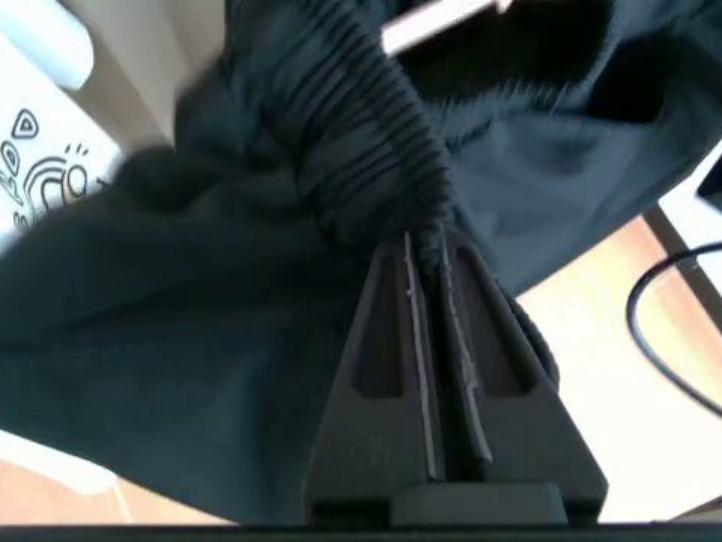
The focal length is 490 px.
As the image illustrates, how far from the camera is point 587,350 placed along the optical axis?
1.414m

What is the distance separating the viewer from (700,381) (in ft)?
4.590

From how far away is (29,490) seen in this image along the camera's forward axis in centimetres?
115.7

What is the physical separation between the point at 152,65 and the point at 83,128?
0.239m

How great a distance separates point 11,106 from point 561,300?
4.541ft

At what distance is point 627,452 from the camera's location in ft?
4.341

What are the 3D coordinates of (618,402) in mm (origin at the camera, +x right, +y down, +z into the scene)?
(749, 382, 1367)

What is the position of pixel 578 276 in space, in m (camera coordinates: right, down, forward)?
(0.678, 0.015, 1.481)

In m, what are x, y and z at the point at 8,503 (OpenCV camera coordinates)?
(-0.805, 0.533, 1.148)

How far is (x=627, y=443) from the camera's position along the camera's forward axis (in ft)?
4.365

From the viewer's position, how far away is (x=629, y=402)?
136.8 centimetres

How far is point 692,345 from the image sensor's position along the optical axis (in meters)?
1.423

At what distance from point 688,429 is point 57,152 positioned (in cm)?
162.3

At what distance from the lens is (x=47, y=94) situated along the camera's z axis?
553mm

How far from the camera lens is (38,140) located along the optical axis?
0.545 metres

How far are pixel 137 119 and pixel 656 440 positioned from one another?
1520 mm
